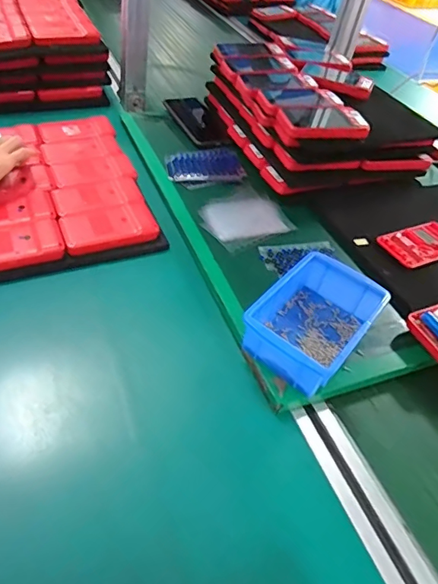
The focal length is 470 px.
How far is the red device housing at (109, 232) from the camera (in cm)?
60.3
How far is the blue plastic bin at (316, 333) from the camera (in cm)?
49.1
